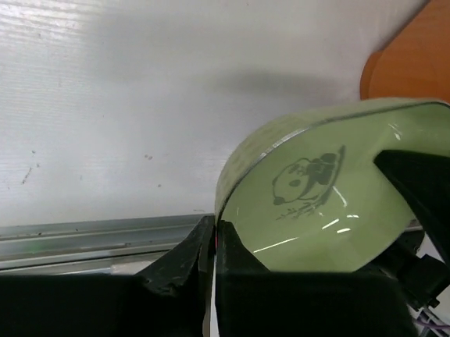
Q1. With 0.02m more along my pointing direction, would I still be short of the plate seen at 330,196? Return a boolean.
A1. True

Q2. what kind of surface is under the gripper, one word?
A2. tabletop

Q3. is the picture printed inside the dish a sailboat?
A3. no, it's a panda-like cartoon

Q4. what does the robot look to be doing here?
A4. gripping a green dish by its rim

